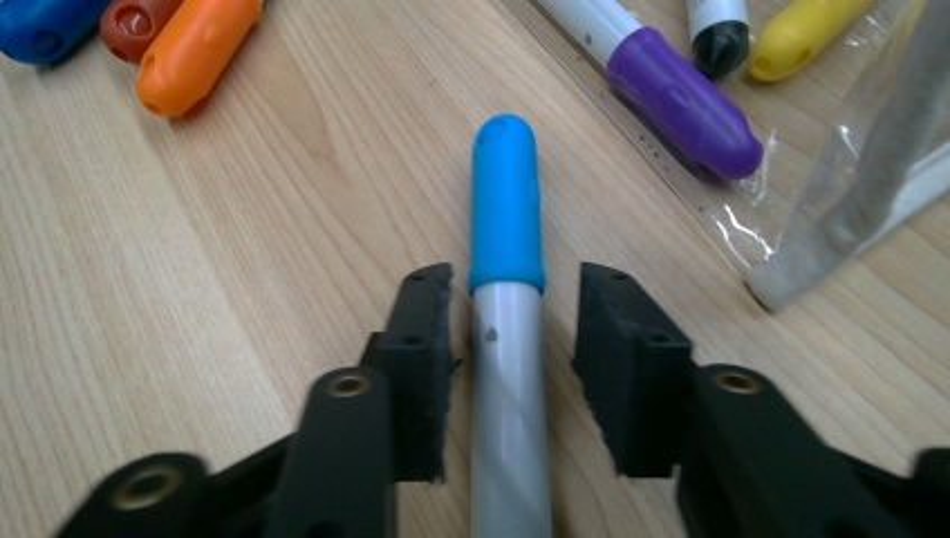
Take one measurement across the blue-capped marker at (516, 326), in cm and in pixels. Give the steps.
Real size: about 1.1 cm
Edge pixels: (476, 326), (539, 326)
Apparent size = 539 - 476 = 63 px
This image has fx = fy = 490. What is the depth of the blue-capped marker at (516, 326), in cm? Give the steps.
Depth = focal length * real size / apparent size = 490 * 1.1 / 63 = 8.6 cm
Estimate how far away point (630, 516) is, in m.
0.098
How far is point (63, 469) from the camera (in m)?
0.100
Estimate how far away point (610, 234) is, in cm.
12.3
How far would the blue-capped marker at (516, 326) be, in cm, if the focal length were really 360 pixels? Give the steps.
Depth = focal length * real size / apparent size = 360 * 1.1 / 63 = 6.3 cm
